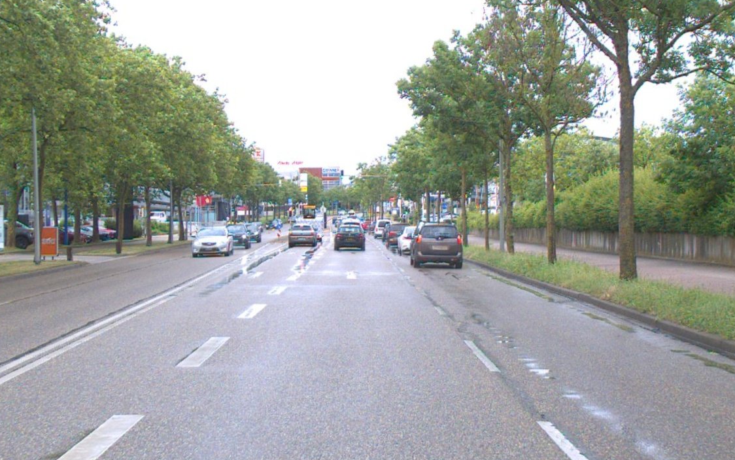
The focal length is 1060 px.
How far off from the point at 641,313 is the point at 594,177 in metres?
32.3

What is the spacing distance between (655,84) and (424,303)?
6.39 metres

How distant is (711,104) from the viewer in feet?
108

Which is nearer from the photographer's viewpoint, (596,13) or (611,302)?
(611,302)

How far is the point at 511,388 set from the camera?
1018 cm

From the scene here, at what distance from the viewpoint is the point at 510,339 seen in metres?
14.6

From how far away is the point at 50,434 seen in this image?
782 centimetres

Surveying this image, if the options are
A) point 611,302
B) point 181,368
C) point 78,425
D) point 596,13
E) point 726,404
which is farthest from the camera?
point 596,13

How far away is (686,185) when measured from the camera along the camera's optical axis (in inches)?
1272

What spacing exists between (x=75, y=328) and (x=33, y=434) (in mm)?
8070

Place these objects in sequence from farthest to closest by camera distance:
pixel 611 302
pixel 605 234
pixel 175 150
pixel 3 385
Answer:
pixel 175 150 → pixel 605 234 → pixel 611 302 → pixel 3 385

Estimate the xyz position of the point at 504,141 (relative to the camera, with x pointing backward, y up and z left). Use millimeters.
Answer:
(-42945, 3430, -5590)

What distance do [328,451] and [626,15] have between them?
16.7 meters

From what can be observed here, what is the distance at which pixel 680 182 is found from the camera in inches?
1339

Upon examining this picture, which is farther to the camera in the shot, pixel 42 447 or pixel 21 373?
pixel 21 373

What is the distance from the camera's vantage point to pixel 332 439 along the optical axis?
7.68m

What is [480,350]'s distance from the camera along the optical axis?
13221 mm

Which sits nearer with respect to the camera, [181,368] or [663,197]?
[181,368]

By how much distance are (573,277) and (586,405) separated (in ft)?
54.2

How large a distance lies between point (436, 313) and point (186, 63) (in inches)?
2462

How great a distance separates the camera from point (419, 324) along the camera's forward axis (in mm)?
16405

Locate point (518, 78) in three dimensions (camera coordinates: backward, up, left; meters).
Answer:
(-31.75, 4.37, -4.55)

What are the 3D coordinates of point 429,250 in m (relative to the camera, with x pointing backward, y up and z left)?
(-38.10, -0.69, -2.24)
